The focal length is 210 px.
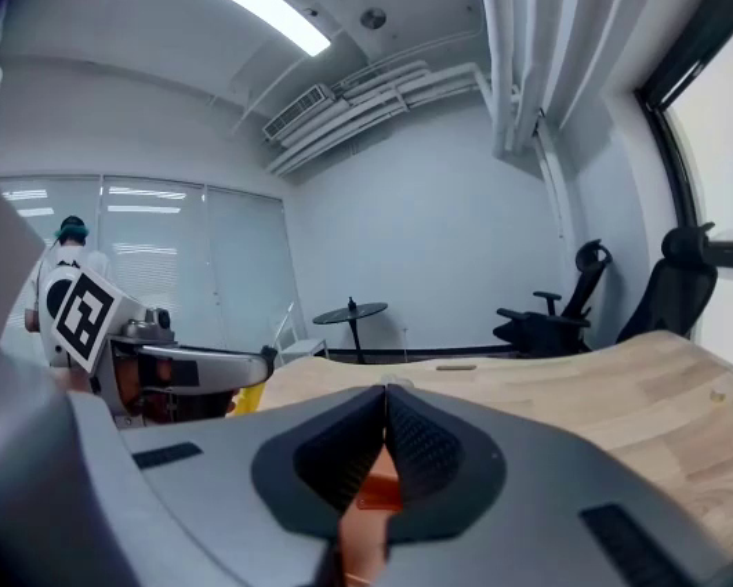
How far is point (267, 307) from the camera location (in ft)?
7.784

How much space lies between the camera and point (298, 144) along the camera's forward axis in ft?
6.690

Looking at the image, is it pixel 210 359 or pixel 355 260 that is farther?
pixel 355 260

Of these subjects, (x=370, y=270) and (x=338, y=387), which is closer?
(x=338, y=387)

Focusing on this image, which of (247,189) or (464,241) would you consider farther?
(247,189)

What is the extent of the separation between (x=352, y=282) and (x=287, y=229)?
3.857ft

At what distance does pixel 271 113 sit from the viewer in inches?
78.52

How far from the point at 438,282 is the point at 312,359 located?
1556mm

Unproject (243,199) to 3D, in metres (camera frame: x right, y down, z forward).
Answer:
(-1.482, -1.095, 2.185)

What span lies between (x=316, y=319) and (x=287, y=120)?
2134mm

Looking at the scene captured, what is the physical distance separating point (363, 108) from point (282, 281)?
7.128 ft

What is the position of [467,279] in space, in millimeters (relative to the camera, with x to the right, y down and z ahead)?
(979, -129, 1888)

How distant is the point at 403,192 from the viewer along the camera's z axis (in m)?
2.054

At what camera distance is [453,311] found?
2.011 m

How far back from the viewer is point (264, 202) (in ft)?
7.913

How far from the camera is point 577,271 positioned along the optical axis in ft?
3.446

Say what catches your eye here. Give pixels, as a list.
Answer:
- box (378, 495)

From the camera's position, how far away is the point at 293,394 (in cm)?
59.7
